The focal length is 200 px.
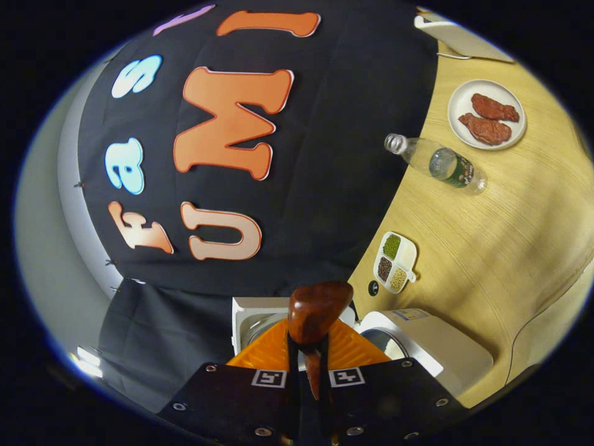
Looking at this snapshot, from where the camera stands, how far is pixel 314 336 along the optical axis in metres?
0.090

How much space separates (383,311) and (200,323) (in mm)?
866

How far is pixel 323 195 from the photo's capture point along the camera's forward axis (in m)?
0.627

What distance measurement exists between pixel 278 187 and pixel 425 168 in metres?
0.437

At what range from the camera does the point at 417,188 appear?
0.456 meters

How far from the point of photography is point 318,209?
26.13 inches

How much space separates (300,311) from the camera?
0.084m

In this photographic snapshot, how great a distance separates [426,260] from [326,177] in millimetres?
387

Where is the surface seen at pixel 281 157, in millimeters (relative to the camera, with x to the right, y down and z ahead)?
(-45, -209, 532)

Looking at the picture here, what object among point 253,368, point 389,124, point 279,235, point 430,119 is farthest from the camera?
point 279,235

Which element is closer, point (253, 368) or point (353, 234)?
point (253, 368)

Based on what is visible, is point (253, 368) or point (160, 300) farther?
point (160, 300)

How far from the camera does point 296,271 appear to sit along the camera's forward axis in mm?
909

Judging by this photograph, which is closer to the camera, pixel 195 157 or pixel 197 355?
pixel 195 157

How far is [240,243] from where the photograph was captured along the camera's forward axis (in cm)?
75.8

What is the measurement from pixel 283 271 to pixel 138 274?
91.4 cm

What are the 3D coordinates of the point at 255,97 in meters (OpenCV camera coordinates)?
(-0.109, -0.367, 0.409)

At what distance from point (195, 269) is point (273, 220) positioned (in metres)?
0.531

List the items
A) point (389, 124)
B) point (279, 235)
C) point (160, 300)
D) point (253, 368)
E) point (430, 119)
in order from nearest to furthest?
point (253, 368) → point (430, 119) → point (389, 124) → point (279, 235) → point (160, 300)

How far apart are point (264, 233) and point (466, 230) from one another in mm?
635

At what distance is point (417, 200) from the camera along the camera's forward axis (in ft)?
1.496

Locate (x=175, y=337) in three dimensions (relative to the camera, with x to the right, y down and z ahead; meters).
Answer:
(-0.588, 0.611, 0.657)

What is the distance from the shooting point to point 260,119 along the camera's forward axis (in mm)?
450
